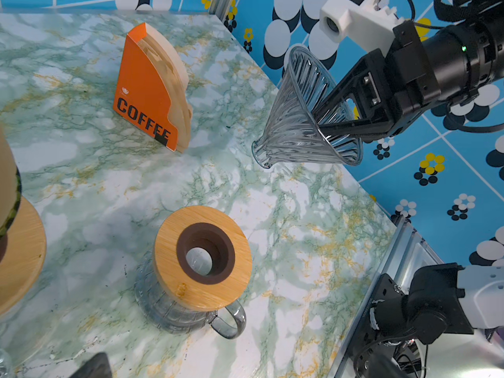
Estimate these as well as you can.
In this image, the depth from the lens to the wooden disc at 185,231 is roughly 25.6 centimeters.
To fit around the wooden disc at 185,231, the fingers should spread 9.8 centimeters.
